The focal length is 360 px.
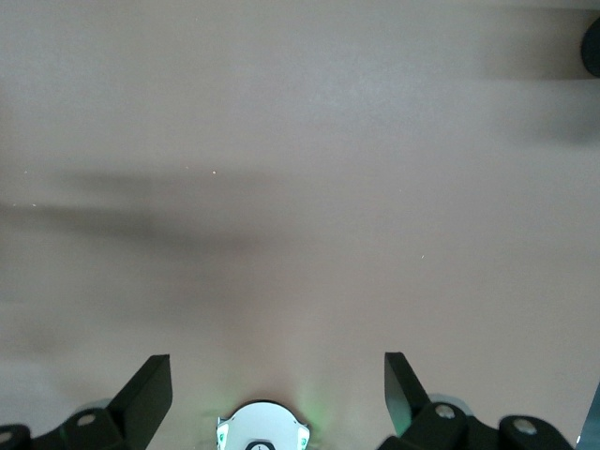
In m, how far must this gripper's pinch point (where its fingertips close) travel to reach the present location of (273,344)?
0.56

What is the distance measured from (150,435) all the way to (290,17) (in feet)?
1.83

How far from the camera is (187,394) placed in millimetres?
726

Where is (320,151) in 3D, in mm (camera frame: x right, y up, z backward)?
(29, 122, -589)

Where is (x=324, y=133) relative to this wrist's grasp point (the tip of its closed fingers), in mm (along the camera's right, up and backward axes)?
(47, 208, -417)

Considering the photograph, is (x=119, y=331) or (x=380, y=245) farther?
(x=119, y=331)

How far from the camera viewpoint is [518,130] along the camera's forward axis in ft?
1.91

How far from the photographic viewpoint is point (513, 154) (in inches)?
23.30

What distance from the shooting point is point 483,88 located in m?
0.56

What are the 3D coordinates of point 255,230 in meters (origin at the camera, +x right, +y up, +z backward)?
(-0.081, -0.006, -0.627)

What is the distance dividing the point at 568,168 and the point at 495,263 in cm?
19.7

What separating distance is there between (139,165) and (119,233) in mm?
128

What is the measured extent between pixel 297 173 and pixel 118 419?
0.51 meters

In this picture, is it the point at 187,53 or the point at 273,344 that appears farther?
the point at 273,344

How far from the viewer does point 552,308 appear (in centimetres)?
67.6

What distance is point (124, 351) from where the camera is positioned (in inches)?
27.38

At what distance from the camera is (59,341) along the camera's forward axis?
2.257 ft

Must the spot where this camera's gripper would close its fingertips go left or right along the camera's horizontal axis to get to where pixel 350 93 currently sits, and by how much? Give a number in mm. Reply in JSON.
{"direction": "right", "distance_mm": 85}

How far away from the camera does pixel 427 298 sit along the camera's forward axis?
667 mm

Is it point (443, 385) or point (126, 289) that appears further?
point (443, 385)

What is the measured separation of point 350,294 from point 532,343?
37.6 cm

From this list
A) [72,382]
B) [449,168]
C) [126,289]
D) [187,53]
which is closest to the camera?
[187,53]

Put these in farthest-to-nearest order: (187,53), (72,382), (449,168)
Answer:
(72,382)
(449,168)
(187,53)

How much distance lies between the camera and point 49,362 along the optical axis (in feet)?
2.30

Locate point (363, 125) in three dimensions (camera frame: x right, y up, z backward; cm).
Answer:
(9.7, 16.1, -57.7)

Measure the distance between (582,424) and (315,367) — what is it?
0.58 m

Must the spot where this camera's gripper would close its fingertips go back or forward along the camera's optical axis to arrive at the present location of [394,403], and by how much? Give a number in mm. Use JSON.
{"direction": "back", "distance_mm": 23}
